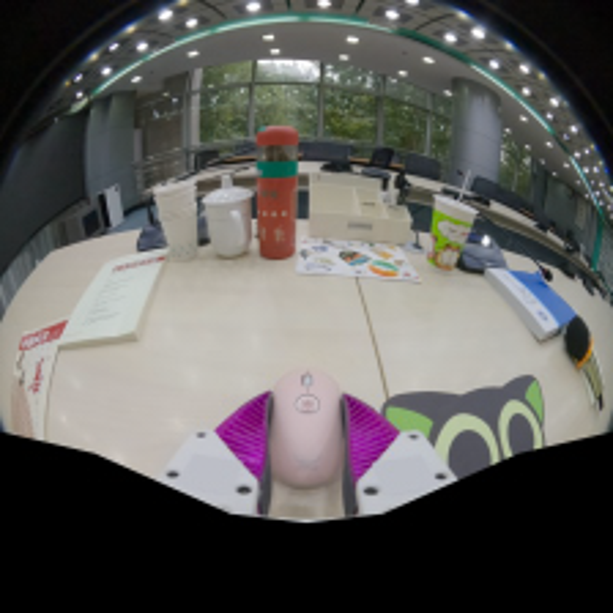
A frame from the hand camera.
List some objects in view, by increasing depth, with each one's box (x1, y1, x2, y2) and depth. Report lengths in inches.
- white notebook: [60, 249, 167, 348]; 10.7 in
- red bottle: [257, 126, 298, 260]; 11.4 in
- white textured cup: [153, 183, 197, 260]; 12.5 in
- green paper cup: [427, 194, 476, 271]; 13.1 in
- white mug: [203, 175, 252, 257]; 13.3 in
- sticker sheet: [296, 238, 421, 282]; 16.4 in
- beige storage box: [309, 172, 410, 244]; 18.8 in

